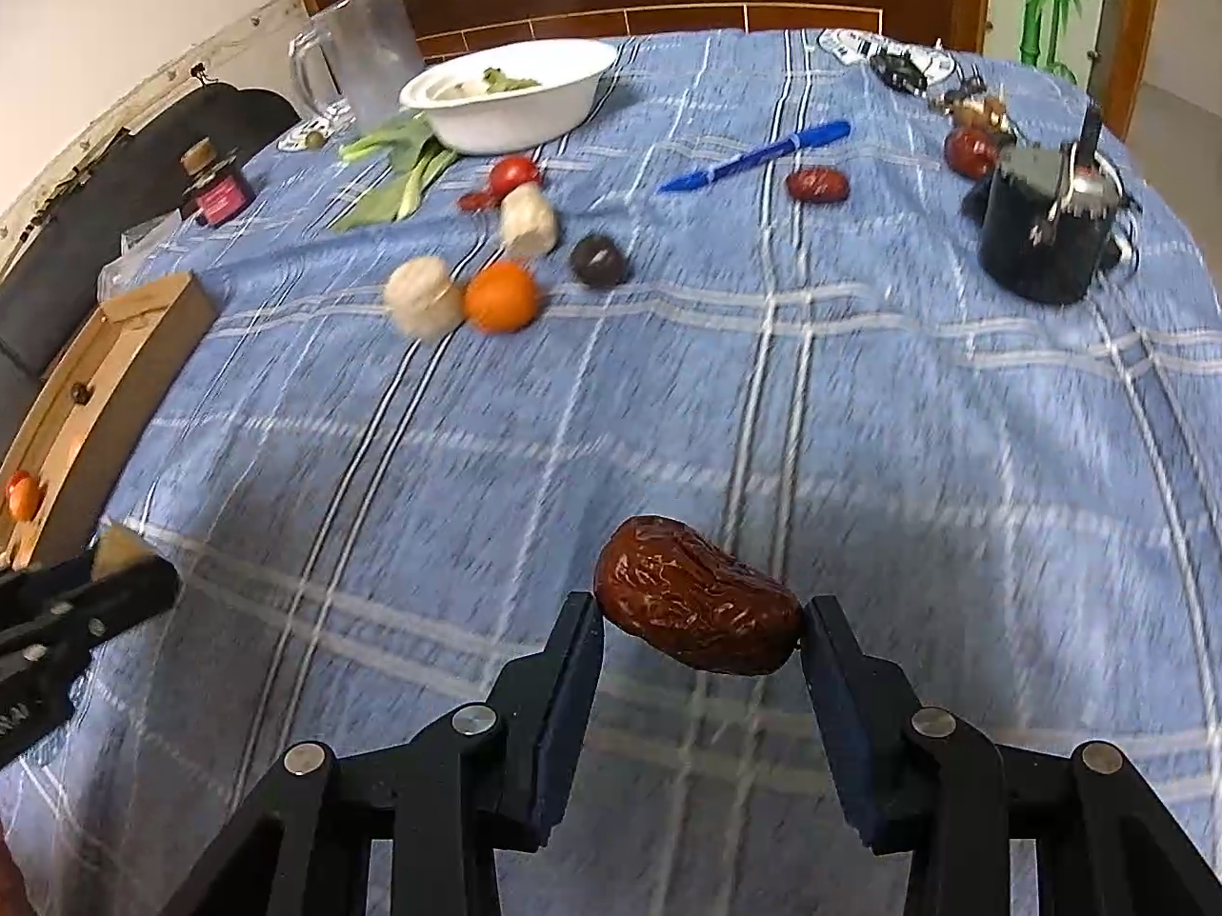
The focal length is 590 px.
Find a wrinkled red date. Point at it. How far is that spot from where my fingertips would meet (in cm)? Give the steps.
Where the fingertips would meet: pixel (701, 616), depth ≈ 12.9 cm
Wrinkled red date: pixel (666, 587), depth ≈ 11.1 cm
Forward = object depth - fingertip depth = 11.1 - 12.9 = -1.8 cm
Right of the fingertips ≈ -0.7 cm
Down from the fingertips ≈ -1.1 cm
Straight-line distance = √(forward² + right² + down²) = √((-1.8)² + (-0.7)² + (-1.1)²) = 2.2 cm
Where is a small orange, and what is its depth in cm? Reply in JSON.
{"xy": [502, 299], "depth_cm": 22.4}
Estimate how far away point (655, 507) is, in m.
0.181
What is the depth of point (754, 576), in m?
0.118
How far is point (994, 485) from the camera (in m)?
0.168
